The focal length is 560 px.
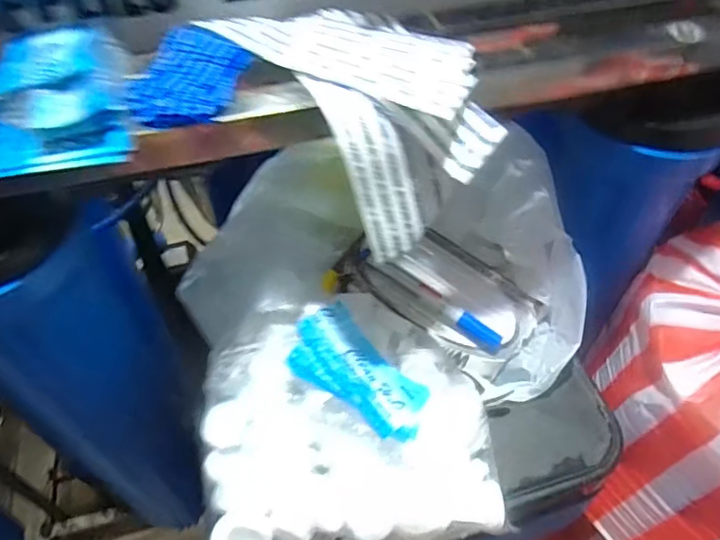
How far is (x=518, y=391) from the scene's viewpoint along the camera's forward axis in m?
0.455

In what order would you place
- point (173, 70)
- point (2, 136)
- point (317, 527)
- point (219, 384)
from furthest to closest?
1. point (219, 384)
2. point (317, 527)
3. point (173, 70)
4. point (2, 136)

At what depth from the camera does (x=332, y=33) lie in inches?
13.93

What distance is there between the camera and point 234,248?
1.589ft

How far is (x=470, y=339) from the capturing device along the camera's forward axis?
1.549ft

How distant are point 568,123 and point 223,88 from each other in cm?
28.3

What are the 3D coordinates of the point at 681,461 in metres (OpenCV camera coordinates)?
(0.257, 0.153, 0.448)

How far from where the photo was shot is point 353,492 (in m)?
0.391

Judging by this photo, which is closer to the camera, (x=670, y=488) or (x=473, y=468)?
(x=473, y=468)

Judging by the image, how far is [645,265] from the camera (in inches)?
19.91

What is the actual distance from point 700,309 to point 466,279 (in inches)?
7.50

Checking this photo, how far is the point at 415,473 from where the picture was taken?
0.403m

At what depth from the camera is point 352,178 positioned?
0.318m

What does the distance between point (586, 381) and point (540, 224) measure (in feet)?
0.456

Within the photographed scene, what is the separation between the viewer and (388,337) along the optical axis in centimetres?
44.3

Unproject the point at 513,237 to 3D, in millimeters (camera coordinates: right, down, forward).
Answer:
(131, -27, 479)

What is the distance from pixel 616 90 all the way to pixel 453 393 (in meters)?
0.252

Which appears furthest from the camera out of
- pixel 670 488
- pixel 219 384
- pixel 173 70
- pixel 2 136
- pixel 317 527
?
pixel 670 488

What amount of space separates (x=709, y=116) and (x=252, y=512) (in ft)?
1.406

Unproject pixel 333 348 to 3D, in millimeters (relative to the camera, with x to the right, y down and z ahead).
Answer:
(-19, 57, 405)

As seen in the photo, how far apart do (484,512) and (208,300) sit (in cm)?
27.4

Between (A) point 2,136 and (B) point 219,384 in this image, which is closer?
(A) point 2,136
